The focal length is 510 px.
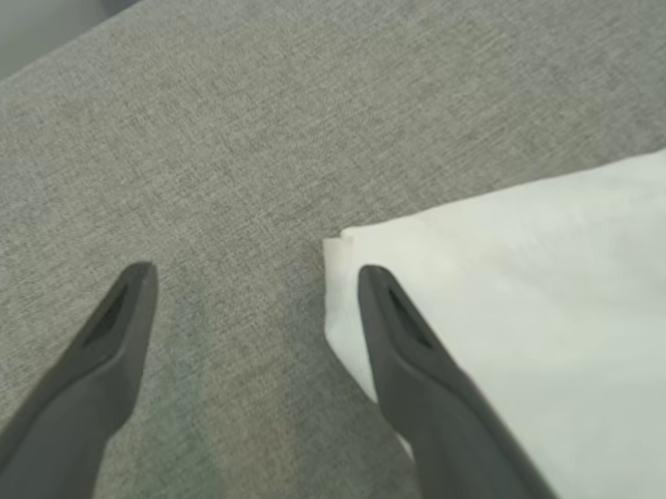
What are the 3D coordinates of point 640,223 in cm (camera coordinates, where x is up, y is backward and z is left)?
(0.7, -14.3, -7.8)

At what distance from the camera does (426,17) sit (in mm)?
166

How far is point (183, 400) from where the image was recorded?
119mm

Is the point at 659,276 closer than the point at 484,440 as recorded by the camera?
No

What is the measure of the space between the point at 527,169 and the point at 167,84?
0.356ft

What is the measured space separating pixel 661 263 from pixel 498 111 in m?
0.057

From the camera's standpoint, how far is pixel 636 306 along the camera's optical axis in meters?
0.135

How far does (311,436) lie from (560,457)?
55mm

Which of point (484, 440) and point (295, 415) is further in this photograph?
point (295, 415)

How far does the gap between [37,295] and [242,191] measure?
6.3 cm

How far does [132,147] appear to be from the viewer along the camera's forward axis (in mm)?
143

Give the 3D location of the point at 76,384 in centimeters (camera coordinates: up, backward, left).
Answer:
(-2.1, -7.1, 3.8)

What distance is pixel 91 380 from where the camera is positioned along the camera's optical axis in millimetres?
73

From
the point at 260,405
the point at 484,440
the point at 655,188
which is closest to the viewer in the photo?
the point at 484,440

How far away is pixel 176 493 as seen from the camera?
11.3cm

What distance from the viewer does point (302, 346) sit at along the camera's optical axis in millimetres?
127

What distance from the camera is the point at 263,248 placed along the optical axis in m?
0.134

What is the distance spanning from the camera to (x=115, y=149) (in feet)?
0.467

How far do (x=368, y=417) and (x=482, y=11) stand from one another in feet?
0.422

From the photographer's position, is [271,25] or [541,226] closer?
[541,226]

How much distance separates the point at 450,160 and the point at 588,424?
0.073 metres

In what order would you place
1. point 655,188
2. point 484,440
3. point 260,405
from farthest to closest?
point 655,188, point 260,405, point 484,440

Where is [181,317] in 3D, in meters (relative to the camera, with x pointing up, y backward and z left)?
(-0.017, -0.126, 0.039)
